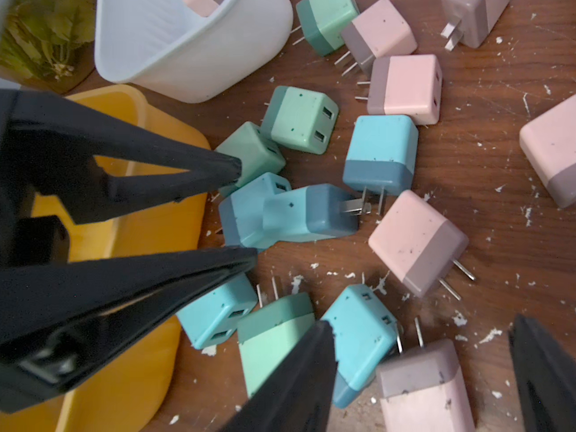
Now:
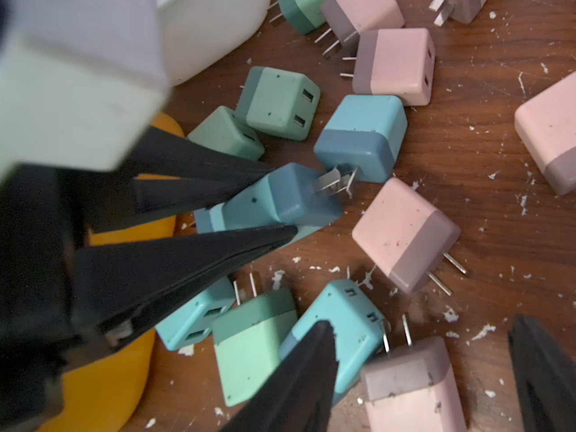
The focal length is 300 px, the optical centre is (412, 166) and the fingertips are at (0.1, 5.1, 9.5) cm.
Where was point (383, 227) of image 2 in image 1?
[398, 235]
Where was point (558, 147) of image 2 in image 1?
[560, 164]
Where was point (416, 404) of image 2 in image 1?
[428, 401]
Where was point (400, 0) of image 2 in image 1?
[413, 26]
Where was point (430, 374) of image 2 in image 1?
[440, 373]
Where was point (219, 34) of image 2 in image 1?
[246, 56]
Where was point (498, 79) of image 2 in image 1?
[504, 99]
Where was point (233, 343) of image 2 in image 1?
[255, 343]
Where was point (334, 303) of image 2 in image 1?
[351, 306]
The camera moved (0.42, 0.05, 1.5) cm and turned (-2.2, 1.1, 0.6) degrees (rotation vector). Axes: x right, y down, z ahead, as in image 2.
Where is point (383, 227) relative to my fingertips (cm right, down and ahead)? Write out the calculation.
Match in image 1: (398, 235)
Lens distortion: small, but non-square pixels can throw off triangulation
Depth ≈ 16.8 cm
Right of the camera ≈ -1.6 cm
Down from the camera ≈ 3.2 cm
From the fingertips = (right, down, depth) - fingertips = (-1.6, 3.2, 16.8) - (0.1, 5.1, 9.5) = (-1.7, -1.9, 7.3) cm
Between the fingers? no
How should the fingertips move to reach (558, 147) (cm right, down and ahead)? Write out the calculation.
Match in image 1: (560, 164)
Lens distortion: small
Without the rotation = (560, 164) rotated by (2.2, -1.1, -0.6) degrees = (553, 151)
Parallax in x = 553 - 558 = -5 px, too small to triangulate
Depth ≈ 15.2 cm
Right of the camera = (x - centre x) × depth / focal length = (558 - 412) × 15.2 / 300 = 7.4 cm
Down from the camera = (y - centre y) × depth / focal length = (147 - 166) × 15.2 / 300 = -1.0 cm
From the fingertips = (right, down, depth) - fingertips = (7.4, -1.0, 15.2) - (0.1, 5.1, 9.5) = (7.3, -6.1, 5.7) cm
Between the fingers? no
